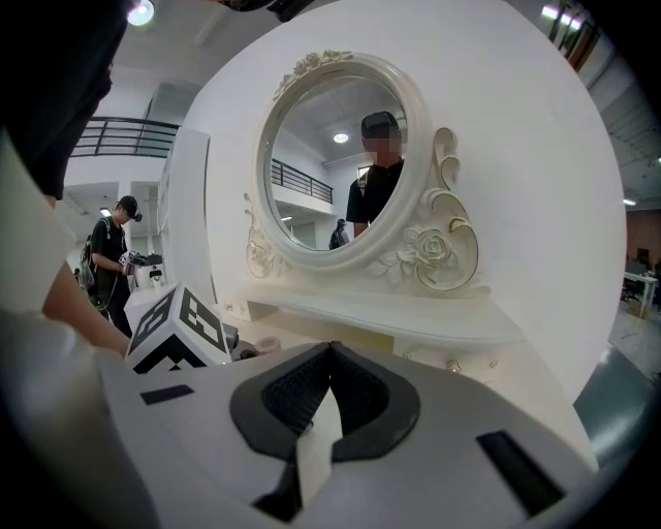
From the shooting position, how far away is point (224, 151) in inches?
24.93

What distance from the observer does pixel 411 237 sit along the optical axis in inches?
10.43

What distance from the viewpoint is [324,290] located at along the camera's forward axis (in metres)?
0.389

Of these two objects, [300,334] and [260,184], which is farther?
[260,184]

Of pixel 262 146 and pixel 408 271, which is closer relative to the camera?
pixel 408 271

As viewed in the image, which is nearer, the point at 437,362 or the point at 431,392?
the point at 431,392

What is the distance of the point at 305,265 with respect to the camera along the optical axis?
396mm

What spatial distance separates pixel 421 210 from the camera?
24.7 centimetres

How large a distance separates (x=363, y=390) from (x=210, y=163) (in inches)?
51.53

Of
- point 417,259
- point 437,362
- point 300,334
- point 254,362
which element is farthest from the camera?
point 300,334

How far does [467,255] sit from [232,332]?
36.1 centimetres

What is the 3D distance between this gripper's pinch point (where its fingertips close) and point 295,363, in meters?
0.037

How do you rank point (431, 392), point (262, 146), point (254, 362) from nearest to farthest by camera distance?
point (431, 392), point (254, 362), point (262, 146)

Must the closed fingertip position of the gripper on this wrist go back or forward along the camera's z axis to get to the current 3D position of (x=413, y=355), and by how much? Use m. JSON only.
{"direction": "forward", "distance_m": 0.083}

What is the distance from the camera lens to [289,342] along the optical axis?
318mm

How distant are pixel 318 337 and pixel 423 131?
46.9 centimetres

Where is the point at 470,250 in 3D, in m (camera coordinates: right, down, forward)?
(0.238, -0.026, 0.214)

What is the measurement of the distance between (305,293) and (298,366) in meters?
0.322

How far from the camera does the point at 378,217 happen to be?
28.7 centimetres

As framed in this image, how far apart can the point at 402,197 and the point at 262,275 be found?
466 mm

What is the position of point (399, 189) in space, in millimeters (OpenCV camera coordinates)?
(123, -138, 254)

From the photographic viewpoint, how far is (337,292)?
36.9 centimetres

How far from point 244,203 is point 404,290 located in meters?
0.623

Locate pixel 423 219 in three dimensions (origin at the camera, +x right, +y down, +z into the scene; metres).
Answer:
(0.166, -0.083, 0.249)

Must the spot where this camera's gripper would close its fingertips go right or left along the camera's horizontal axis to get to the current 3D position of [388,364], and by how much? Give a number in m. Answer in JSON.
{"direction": "right", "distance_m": 0.036}

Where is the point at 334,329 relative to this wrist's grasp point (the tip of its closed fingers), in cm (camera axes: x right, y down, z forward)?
(1.4, 10.3, 26.0)

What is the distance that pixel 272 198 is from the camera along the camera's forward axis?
472 millimetres
